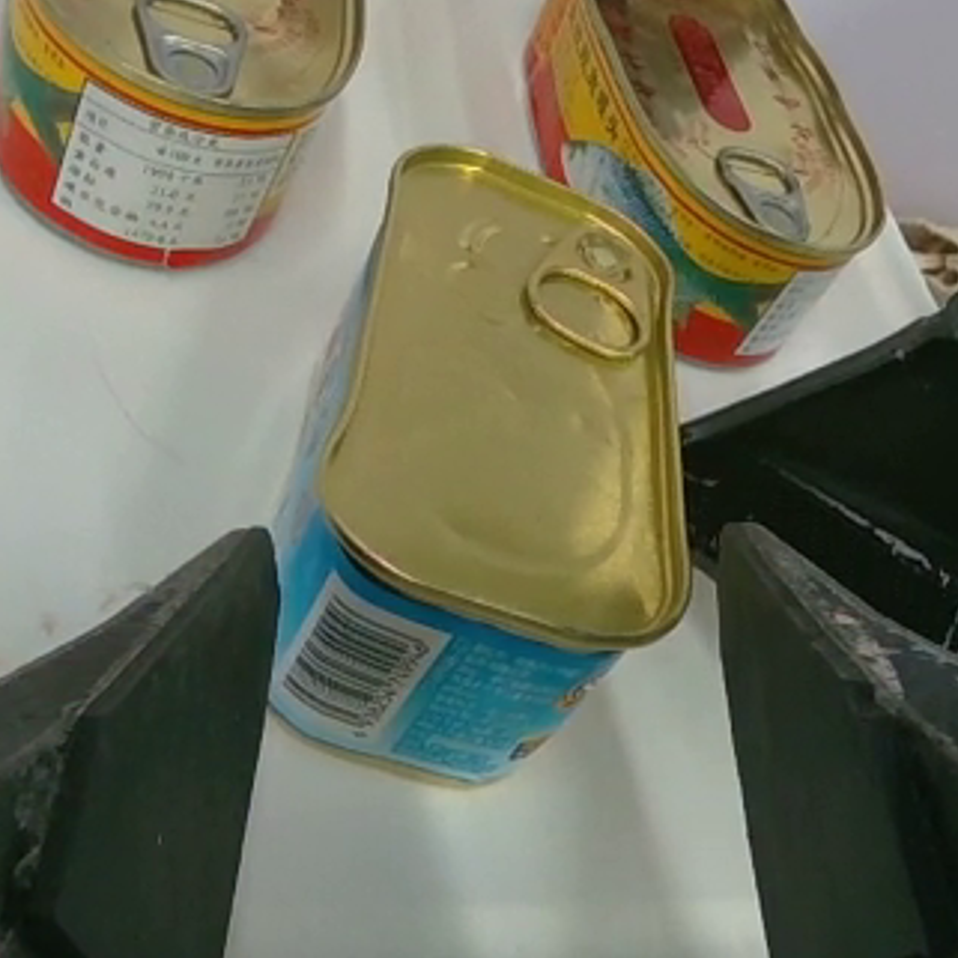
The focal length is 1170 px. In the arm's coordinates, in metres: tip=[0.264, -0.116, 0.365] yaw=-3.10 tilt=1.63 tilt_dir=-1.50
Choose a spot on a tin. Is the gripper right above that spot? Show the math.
Tin: at (481, 520)
Going straight down, the gripper lands at: (480, 568)
Gap right in the picture ≈ 0.000 m
Gap up in the picture ≈ 0.008 m
Picture right, in the arm's axes = (cos(yaw), sin(yaw)) = (cos(-3.10), sin(-3.10)) = (-0.999, -0.042)
Picture up, in the arm's axes = (-sin(yaw), cos(yaw)) = (0.042, -0.999)
Move = gap right · picture right + gap up · picture up = 0.000 · (-0.999, -0.042) + 0.008 · (0.042, -0.999) = (0.000, -0.008) m
Goal = tip + move = (0.264, -0.116) + (0.000, -0.008) = (0.264, -0.124) m
Length of the move = √(0.000² + (-0.008)²) = 0.008 m
Lined up (within 0.02 m)? 0.008 < 0.02, so yes
